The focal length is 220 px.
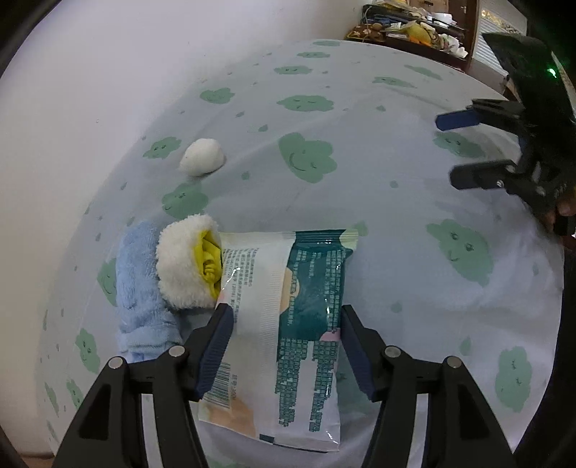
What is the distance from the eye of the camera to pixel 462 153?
5.72 inches

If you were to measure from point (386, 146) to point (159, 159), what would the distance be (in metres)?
0.255

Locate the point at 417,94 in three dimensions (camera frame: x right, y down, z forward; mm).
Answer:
(165, -191, 188)

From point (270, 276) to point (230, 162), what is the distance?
130 millimetres

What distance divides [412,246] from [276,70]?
32.9 centimetres

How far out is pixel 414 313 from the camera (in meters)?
0.111

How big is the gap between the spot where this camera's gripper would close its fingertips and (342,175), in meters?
0.105

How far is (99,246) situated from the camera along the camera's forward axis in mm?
199

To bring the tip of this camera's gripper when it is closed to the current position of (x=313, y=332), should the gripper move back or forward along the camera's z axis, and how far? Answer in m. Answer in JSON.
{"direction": "back", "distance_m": 0.028}

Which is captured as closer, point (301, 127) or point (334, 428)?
point (334, 428)

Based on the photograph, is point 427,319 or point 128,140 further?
point 128,140

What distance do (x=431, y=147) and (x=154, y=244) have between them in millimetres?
241

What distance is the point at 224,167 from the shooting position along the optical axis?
0.630 ft

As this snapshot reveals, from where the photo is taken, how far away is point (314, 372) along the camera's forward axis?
0.096m

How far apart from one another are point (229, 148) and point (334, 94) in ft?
0.463

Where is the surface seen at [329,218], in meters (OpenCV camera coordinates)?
(0.031, -0.020, 0.149)

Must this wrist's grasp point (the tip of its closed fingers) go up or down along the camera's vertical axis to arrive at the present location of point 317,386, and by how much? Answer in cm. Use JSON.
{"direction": "down", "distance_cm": 3.4}

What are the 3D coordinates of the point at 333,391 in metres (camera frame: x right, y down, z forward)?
(0.024, 0.071, 0.091)

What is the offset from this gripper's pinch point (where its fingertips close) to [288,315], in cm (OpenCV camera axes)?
(0.2, -0.1, -2.3)

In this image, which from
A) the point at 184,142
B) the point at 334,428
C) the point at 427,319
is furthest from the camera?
the point at 184,142

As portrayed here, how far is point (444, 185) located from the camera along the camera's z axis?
0.138 meters

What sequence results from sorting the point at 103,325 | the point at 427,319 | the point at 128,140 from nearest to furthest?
the point at 427,319
the point at 103,325
the point at 128,140

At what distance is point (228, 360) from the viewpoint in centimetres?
10.8

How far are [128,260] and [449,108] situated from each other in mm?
361

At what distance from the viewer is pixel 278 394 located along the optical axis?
9.6 centimetres

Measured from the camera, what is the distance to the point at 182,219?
17.9 cm

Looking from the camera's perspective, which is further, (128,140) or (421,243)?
(128,140)
